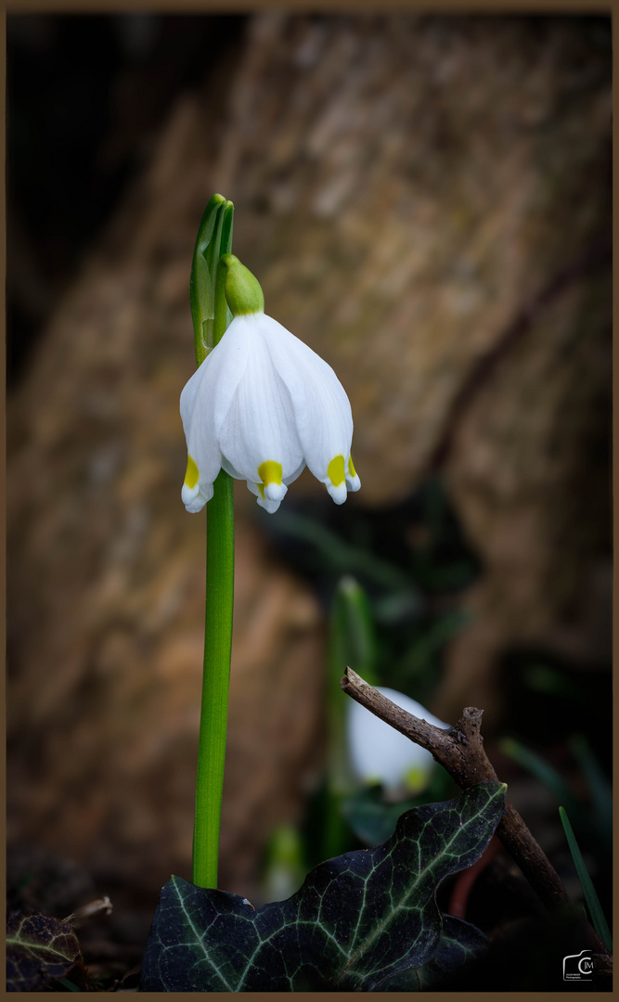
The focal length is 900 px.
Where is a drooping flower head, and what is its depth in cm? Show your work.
Location: (263, 409)
Edges: (226, 254), (277, 509)
Span in the image = sqrt((277 - 226)**2 + (509 - 254)**2) = 260 px
Actual span ~ 4.0 cm
Distance = focal length * actual span / span in the image = 900 * 4.0 / 260 = 13.8 cm
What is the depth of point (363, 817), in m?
0.21
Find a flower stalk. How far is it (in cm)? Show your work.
Location: (215, 555)
Edges: (211, 886), (215, 195)
Span in the image = sqrt((215 - 211)**2 + (886 - 195)**2) = 691 px
Actual span ~ 11.3 cm
Distance = focal length * actual span / span in the image = 900 * 11.3 / 691 = 14.7 cm
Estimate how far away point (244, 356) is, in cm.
13.9
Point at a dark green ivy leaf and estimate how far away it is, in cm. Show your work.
Location: (325, 912)
Edges: (141, 987), (499, 818)
Span in the image = sqrt((499 - 141)**2 + (987 - 818)**2) = 396 px
Actual span ~ 6.4 cm
Distance = focal length * actual span / span in the image = 900 * 6.4 / 396 = 14.5 cm
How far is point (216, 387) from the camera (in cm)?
13.7
